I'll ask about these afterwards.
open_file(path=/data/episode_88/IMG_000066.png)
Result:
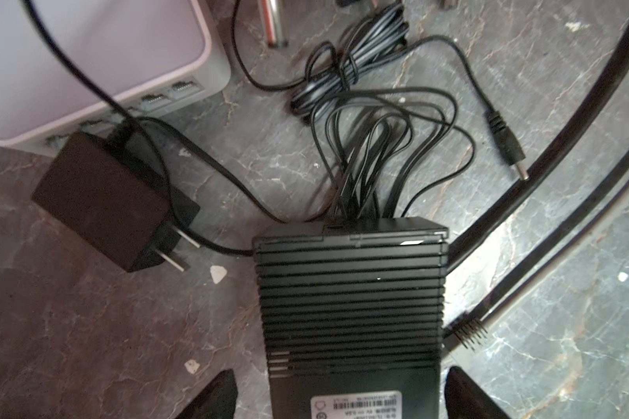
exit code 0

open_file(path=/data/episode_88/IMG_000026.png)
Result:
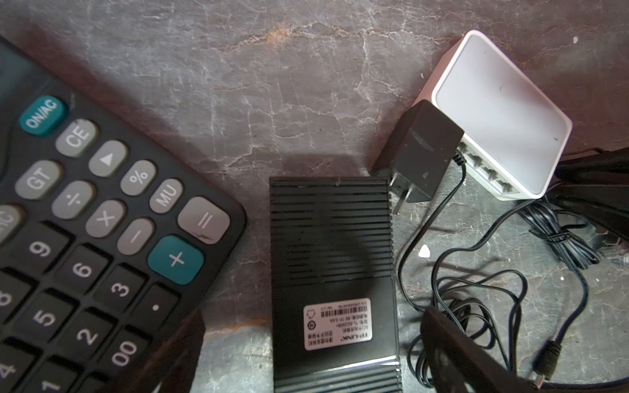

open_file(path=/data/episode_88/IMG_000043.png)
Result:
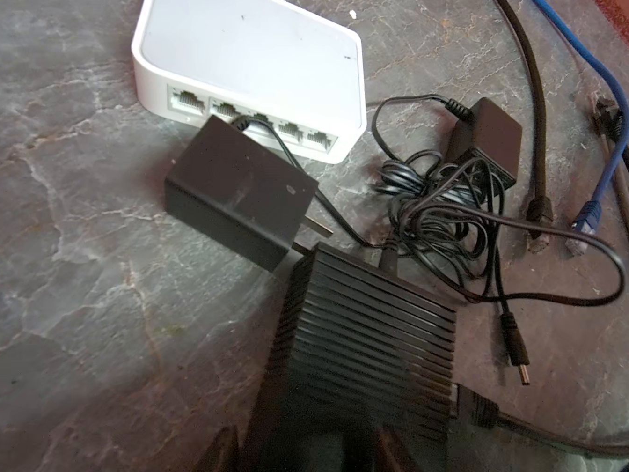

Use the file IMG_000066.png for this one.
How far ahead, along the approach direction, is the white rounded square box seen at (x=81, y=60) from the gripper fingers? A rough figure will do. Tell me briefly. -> Around 67 millimetres to go.
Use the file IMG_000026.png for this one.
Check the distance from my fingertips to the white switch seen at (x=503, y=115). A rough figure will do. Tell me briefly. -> My estimate: 175 millimetres.
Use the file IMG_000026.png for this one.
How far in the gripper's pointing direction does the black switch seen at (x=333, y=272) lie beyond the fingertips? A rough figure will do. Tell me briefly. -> Approx. 24 millimetres.
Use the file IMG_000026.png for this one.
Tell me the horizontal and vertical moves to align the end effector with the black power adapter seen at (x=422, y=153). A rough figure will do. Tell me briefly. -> Correction is 67 millimetres right and 50 millimetres up.
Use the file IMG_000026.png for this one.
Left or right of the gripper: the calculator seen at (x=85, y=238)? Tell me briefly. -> Left.
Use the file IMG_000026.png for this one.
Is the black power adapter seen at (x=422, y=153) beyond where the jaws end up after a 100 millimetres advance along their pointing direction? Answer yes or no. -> No.
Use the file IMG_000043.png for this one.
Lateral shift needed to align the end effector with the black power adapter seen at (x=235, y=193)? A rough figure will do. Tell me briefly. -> Just about 24 millimetres left.
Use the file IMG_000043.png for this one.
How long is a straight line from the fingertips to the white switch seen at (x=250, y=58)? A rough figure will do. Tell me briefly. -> It measures 146 millimetres.
